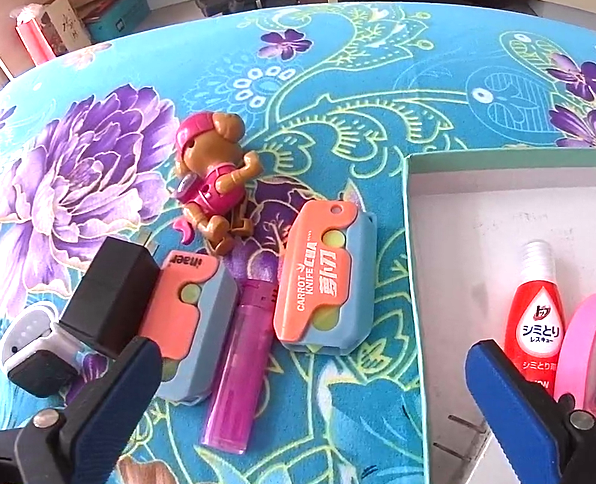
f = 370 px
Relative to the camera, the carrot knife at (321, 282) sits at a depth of 6.1 inches.
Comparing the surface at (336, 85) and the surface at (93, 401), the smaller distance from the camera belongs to the surface at (93, 401).
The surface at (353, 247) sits 6.4 inches from the camera.
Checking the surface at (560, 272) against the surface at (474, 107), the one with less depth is the surface at (560, 272).
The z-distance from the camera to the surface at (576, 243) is 6.1 inches.
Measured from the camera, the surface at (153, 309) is 6.2 inches away.
